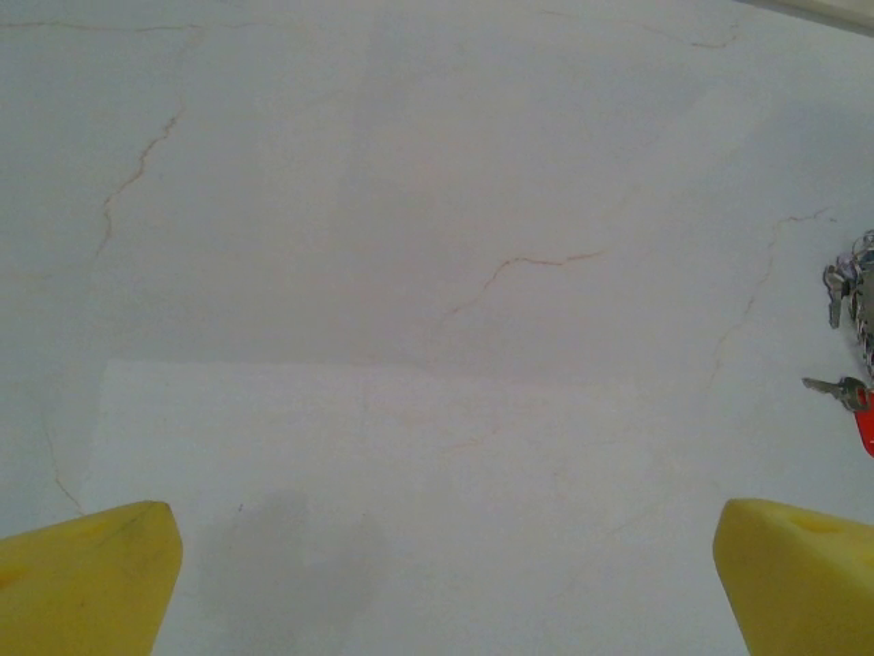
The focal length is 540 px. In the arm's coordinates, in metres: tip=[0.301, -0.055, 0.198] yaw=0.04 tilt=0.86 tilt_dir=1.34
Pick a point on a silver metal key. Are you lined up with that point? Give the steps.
Silver metal key: at (851, 390)
Going straight down, the gripper lands at: (336, 533)
Gap right in the picture ≈ 0.352 m
Gap up in the picture ≈ 0.091 m
Picture right, in the arm's axes = (cos(yaw), sin(yaw)) = (cos(0.04), sin(0.04)) = (0.999, 0.040)
Picture up, in the arm's axes = (-sin(yaw), cos(yaw)) = (-0.040, 0.999)
Move = gap right × picture right + gap up × picture up = 0.352 × (0.999, 0.040) + 0.091 × (-0.040, 0.999) = (0.348, 0.105) m
Goal = tip + move = (0.301, -0.055) + (0.348, 0.105) = (0.649, 0.050) m
Length of the move = √(0.348² + 0.105²) = 0.363 m
Lined up (within 0.02 m)? 0.363 ≥ 0.02, so no
